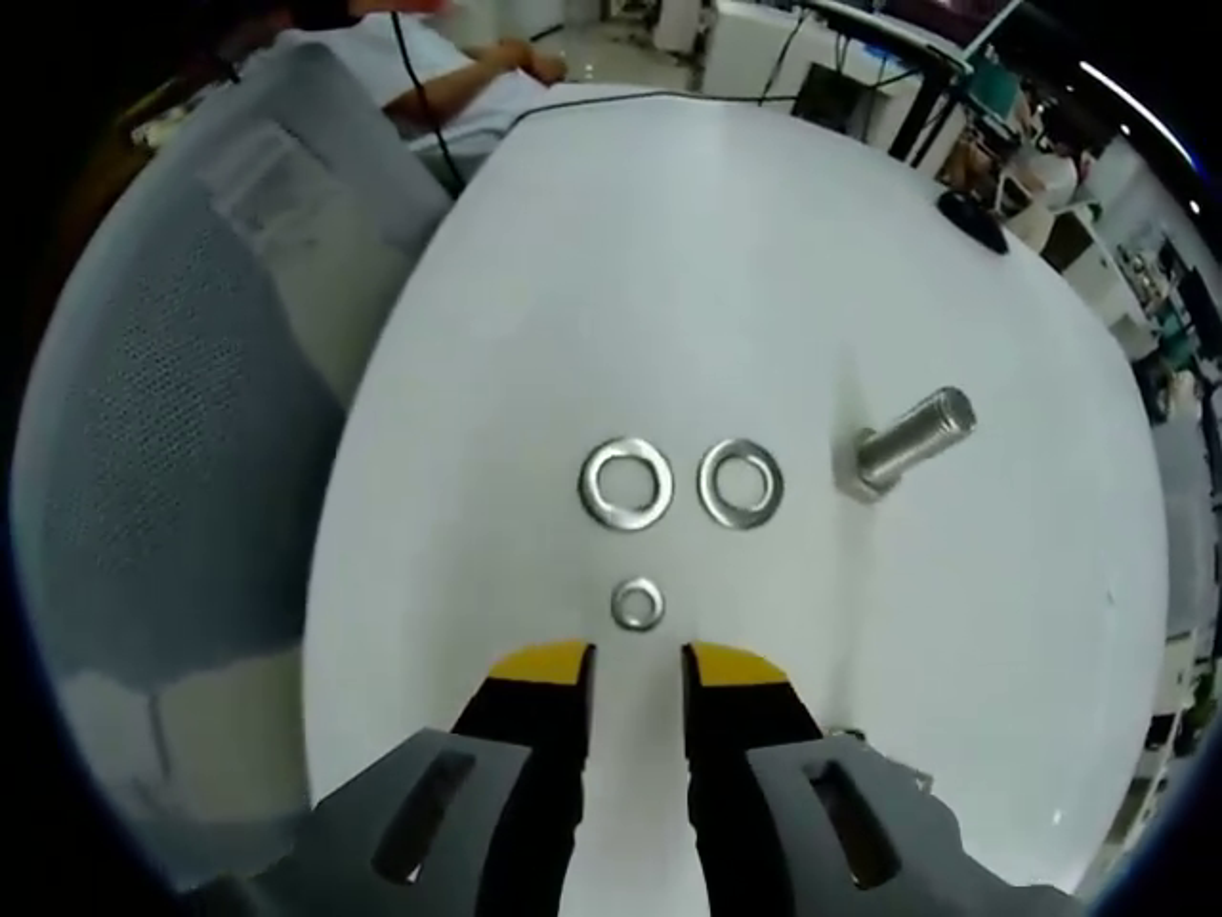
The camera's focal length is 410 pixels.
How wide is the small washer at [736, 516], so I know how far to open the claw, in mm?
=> That'd be about 35 millimetres.
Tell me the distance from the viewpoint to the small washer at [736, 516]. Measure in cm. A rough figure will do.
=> Roughly 15 centimetres.
